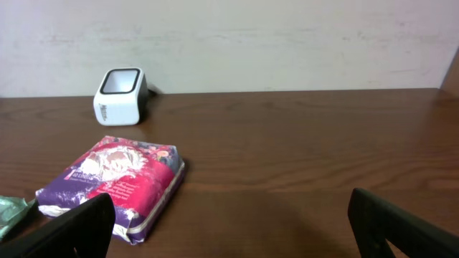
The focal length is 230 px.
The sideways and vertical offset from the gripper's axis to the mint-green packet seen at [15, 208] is 0.24 metres to the left and 0.12 metres down.
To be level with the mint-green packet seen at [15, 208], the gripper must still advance 0.12 metres.
